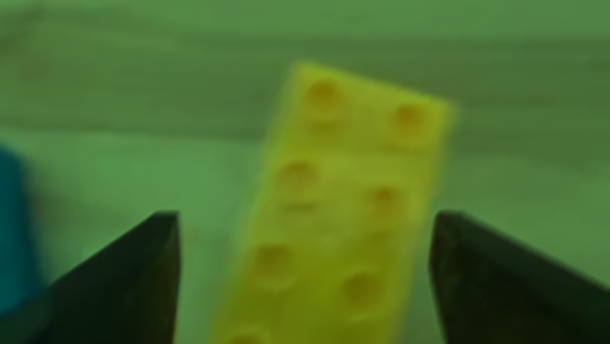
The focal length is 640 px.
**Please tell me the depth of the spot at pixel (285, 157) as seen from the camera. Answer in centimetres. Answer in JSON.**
{"estimate_cm": 11.9}

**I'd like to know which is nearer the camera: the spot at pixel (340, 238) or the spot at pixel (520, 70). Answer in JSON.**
{"estimate": "spot at pixel (340, 238)"}

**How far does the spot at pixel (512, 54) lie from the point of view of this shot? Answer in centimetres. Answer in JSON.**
{"estimate_cm": 14.5}

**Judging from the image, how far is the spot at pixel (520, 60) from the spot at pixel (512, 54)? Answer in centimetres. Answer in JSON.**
{"estimate_cm": 0.2}

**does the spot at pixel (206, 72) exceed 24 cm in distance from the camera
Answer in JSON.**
{"estimate": false}

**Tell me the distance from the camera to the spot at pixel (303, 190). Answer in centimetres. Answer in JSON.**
{"estimate_cm": 11.8}

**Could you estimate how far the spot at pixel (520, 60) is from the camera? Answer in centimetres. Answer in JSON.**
{"estimate_cm": 14.4}

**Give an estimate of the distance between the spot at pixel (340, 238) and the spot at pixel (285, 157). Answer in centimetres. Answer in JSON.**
{"estimate_cm": 1.8}

